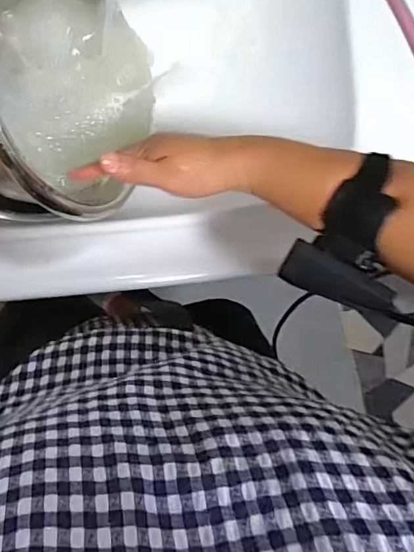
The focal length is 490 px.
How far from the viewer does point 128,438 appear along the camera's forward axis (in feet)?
0.815

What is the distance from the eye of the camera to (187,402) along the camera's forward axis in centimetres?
28.3

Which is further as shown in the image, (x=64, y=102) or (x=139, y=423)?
(x=64, y=102)

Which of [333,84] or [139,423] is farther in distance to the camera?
[333,84]

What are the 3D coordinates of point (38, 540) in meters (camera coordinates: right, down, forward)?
(-0.065, 0.096, 0.198)

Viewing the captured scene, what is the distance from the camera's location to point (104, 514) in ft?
0.709

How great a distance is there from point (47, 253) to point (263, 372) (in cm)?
22.5

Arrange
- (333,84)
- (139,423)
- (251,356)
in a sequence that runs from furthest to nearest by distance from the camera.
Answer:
(333,84)
(251,356)
(139,423)

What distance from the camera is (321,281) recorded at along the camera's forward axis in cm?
37.8

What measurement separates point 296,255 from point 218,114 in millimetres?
300

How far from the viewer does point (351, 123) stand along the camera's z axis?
1.807 ft

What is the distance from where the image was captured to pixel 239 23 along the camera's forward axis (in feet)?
1.843

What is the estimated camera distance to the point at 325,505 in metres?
0.228

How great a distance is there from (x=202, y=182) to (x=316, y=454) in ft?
0.681

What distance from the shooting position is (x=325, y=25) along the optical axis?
536 millimetres

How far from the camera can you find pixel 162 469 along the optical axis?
237 mm

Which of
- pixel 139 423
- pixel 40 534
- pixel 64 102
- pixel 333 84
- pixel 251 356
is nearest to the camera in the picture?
pixel 40 534

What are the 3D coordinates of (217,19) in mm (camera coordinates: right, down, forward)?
(15, -310, 561)

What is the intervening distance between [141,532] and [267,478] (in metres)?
0.056

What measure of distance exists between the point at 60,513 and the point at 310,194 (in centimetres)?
25.7

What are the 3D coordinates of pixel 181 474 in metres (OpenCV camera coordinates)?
(-0.015, 0.082, 0.238)

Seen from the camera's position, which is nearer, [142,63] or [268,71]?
[142,63]

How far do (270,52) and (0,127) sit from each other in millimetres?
373
